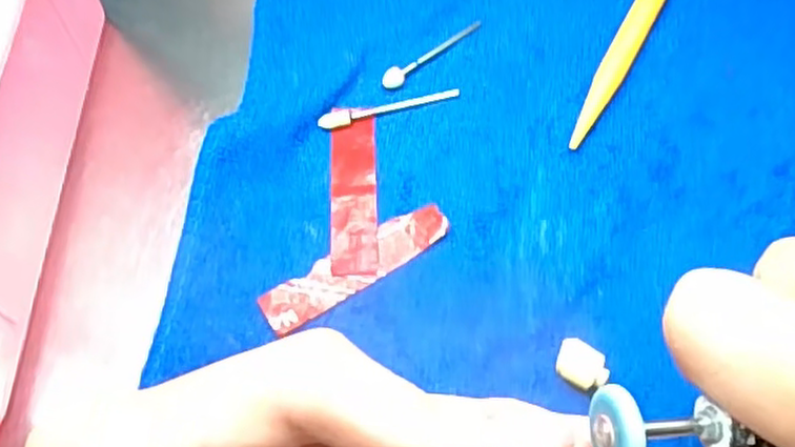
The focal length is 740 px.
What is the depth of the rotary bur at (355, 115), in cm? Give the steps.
Opposite edges: (318, 127), (459, 89)
True size ≈ 4.8 cm
Size in the image = √((459 − 318)² + (127 − 89)²) = 146 px
Depth = focal length × true size ÷ size in the image = 740 × 4.8 ÷ 146 = 24.3 cm
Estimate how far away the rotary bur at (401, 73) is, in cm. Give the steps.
Opposite edges: (386, 89), (476, 21)
True size ≈ 3.8 cm
Size in the image = √((476 − 386)² + (89 − 21)²) = 113 px
Depth = focal length × true size ÷ size in the image = 740 × 3.8 ÷ 113 = 24.9 cm
